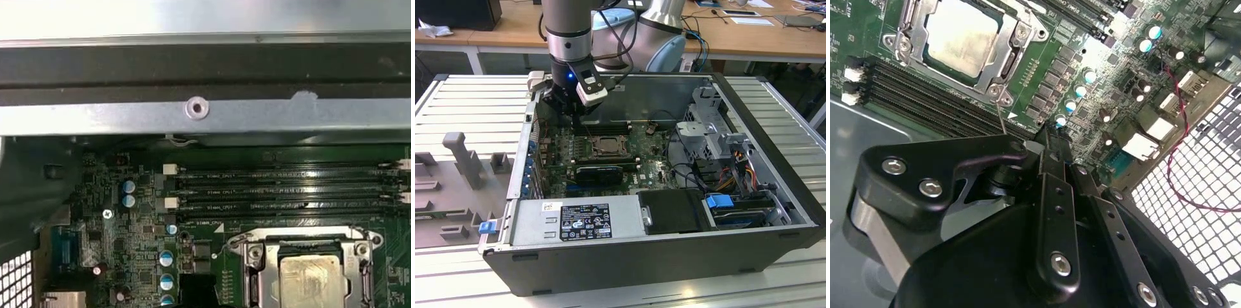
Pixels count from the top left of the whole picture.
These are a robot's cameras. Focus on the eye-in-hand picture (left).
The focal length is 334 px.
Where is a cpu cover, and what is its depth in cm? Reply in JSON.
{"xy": [264, 284], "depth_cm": 20.9}
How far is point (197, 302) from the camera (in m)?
0.126
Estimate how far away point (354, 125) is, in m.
0.071
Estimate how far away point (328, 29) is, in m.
0.249
